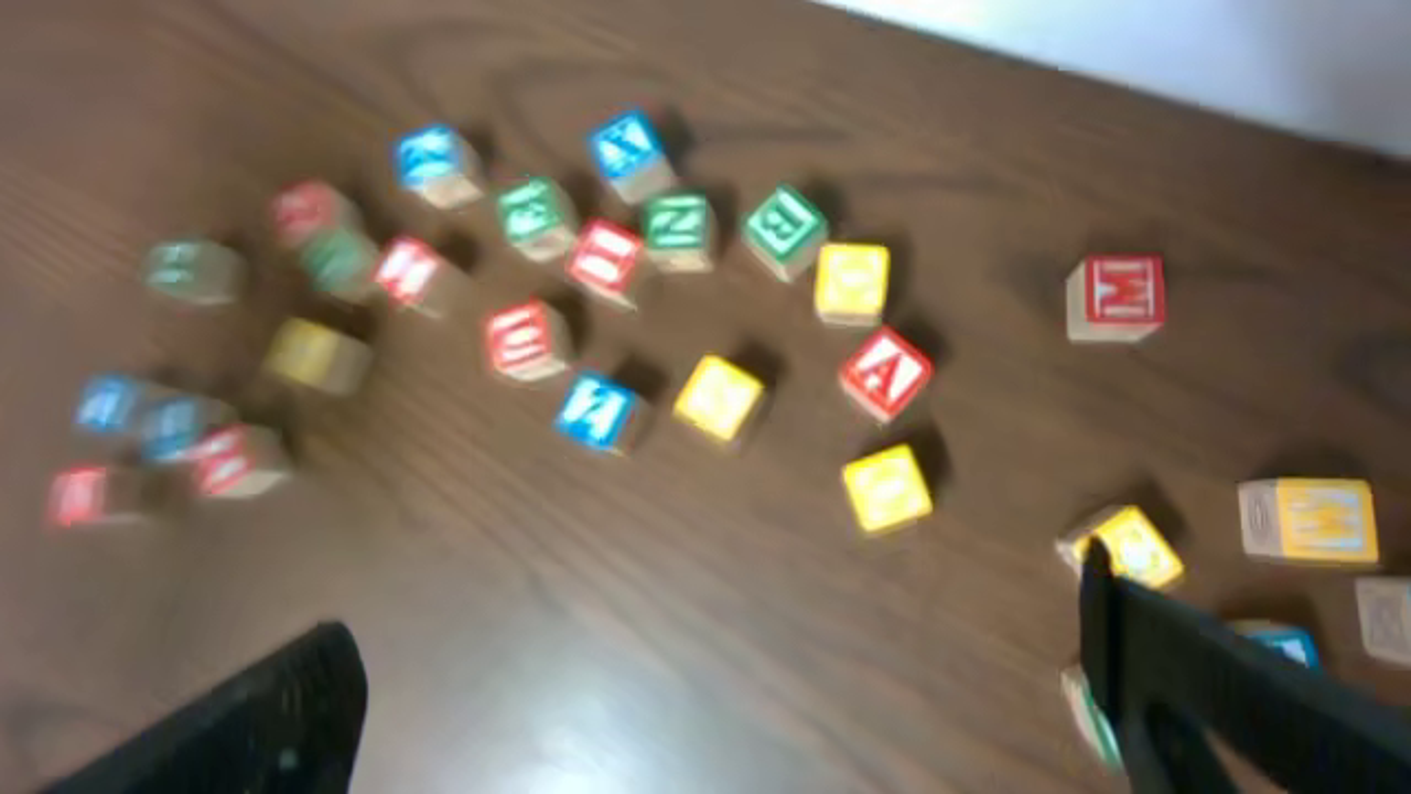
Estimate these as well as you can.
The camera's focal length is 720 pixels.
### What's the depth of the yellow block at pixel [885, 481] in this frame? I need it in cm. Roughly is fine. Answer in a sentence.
Its depth is about 31 cm.

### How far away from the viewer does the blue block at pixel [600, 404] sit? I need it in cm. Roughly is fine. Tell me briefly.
Around 34 cm.

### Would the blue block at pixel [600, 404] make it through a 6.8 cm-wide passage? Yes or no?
Yes.

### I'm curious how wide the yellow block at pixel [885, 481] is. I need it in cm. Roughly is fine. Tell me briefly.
Looks like 3 cm.

